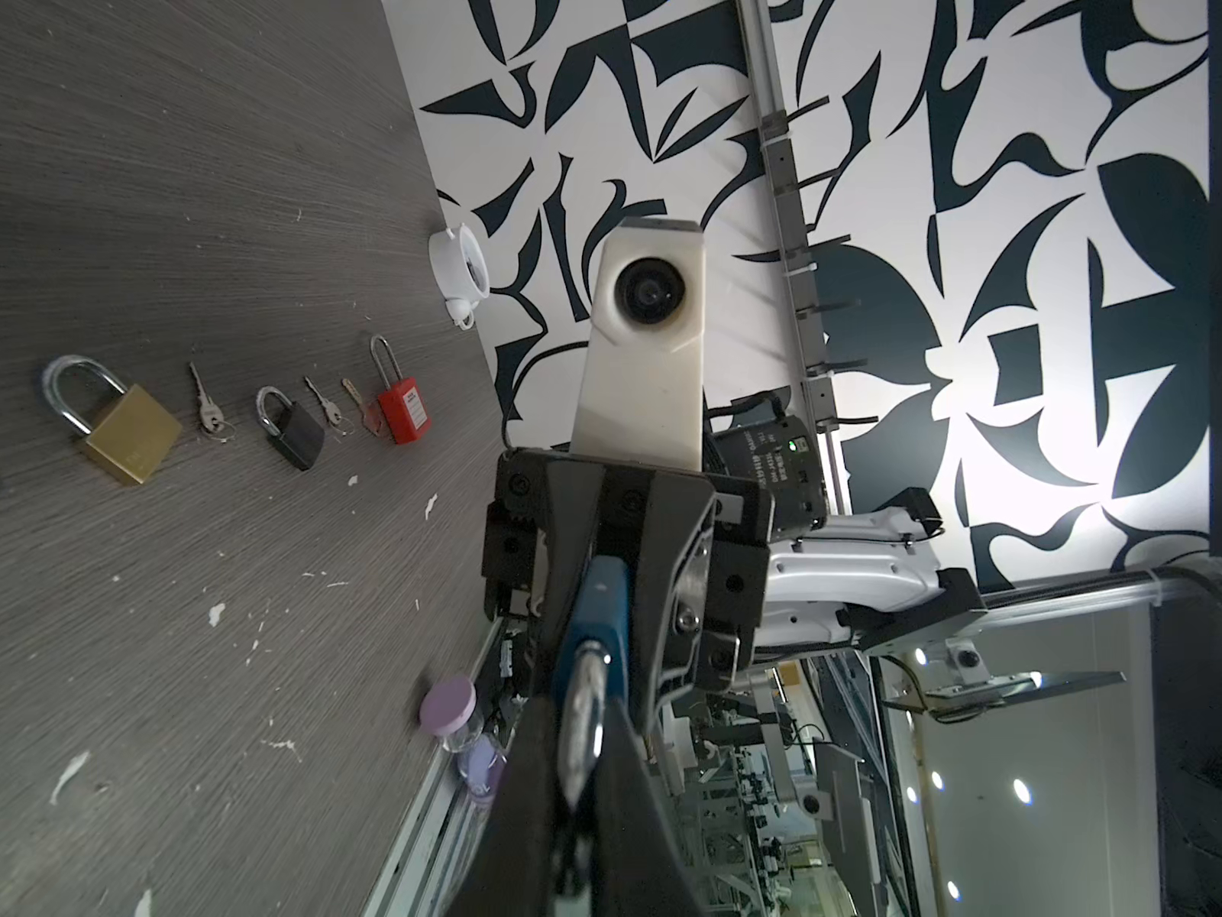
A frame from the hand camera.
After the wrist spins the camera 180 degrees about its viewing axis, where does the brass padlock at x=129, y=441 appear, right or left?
right
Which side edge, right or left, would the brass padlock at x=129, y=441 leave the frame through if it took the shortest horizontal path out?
left
